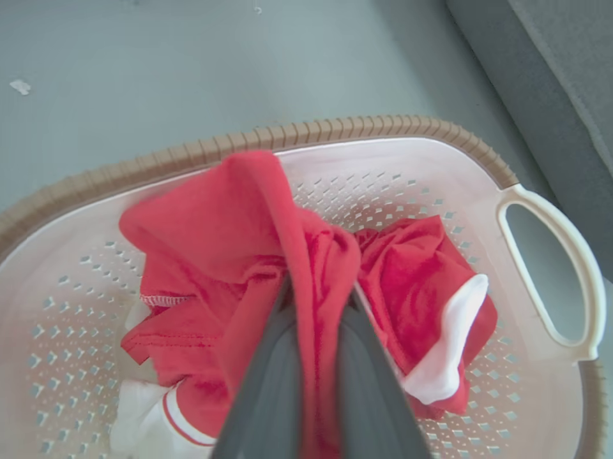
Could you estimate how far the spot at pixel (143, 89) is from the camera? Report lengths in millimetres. 315
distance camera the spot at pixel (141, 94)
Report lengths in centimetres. 31.3
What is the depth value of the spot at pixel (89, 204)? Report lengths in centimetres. 13.8
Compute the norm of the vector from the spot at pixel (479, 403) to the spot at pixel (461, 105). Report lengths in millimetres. 318
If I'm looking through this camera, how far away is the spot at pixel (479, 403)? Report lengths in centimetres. 20.8
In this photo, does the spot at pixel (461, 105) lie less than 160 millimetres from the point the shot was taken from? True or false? False.
